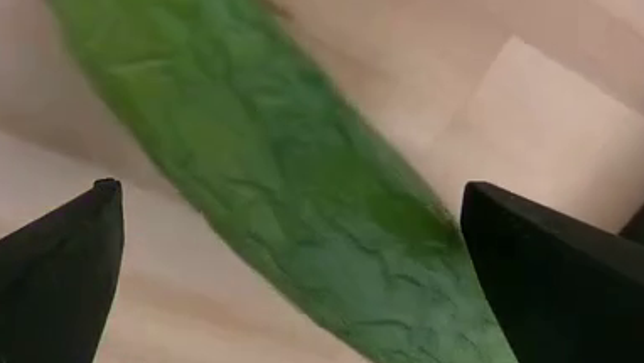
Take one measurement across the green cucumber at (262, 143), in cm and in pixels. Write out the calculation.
Physical span ≈ 3.3 cm
Endpoints: (191, 204), (331, 85)
Span in the image = √((331 − 191)² + (204 − 85)²) = 184 px
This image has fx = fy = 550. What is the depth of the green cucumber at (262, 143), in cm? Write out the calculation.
Distance = focal length × physical span ÷ span in the image = 550 × 3.3 ÷ 184 = 9.9 cm
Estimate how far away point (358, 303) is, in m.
0.109
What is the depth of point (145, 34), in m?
0.085
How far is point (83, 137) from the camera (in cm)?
12.3
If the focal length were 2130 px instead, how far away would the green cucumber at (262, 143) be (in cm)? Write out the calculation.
Distance = focal length × physical span ÷ span in the image = 2130 × 3.3 ÷ 184 = 38.2 cm
